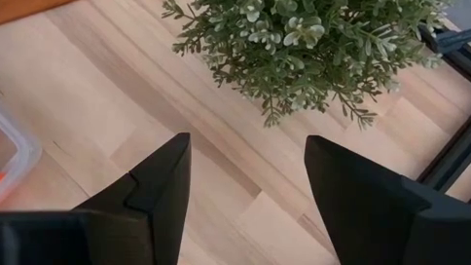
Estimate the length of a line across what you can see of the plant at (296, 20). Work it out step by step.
Actual size: about 16.2 cm
Endpoints: (188, 20), (439, 20)
Apparent size = 439 - 188 = 251 px
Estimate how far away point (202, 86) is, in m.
0.37
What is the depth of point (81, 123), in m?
0.37
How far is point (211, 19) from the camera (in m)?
0.20
